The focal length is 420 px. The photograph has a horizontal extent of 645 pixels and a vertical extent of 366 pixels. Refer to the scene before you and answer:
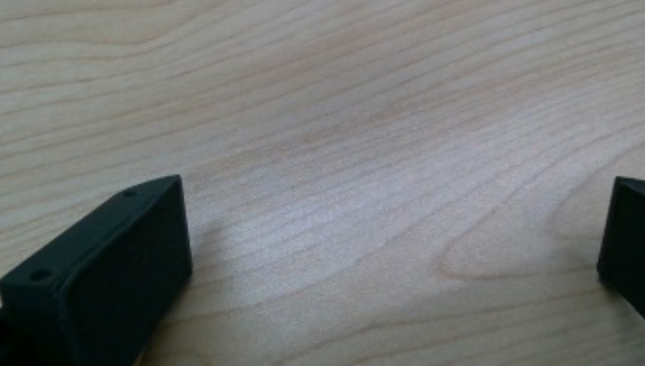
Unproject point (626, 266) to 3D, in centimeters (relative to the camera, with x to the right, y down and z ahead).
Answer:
(5.7, 1.6, 7.5)

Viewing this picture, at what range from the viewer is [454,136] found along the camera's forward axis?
0.358 ft

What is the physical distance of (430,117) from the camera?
0.368 feet

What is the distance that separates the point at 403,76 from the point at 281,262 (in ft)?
0.20

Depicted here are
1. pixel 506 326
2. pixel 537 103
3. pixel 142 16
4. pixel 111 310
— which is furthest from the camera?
pixel 142 16

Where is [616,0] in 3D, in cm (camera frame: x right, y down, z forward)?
(9.4, -5.8, 12.4)

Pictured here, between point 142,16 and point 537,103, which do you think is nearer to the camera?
point 537,103

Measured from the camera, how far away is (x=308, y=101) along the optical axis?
11.7cm

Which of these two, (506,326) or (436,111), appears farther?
(436,111)

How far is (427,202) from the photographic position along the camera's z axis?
0.10 meters

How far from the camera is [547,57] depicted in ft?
0.38

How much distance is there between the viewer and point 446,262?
9.7 cm

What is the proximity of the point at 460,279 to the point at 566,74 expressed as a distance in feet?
0.23

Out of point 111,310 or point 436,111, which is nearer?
point 111,310

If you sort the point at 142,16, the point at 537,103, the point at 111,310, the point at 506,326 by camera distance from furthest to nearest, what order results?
1. the point at 142,16
2. the point at 537,103
3. the point at 506,326
4. the point at 111,310

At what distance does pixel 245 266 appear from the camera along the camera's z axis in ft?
0.33

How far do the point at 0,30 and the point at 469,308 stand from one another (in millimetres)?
160

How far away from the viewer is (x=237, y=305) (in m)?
0.10

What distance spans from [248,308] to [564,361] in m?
0.07

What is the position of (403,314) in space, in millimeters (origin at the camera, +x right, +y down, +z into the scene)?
(18, 29, 93)

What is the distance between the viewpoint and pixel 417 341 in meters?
0.09

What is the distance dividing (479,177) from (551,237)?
0.02 m

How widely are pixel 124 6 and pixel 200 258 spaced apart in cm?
8.9
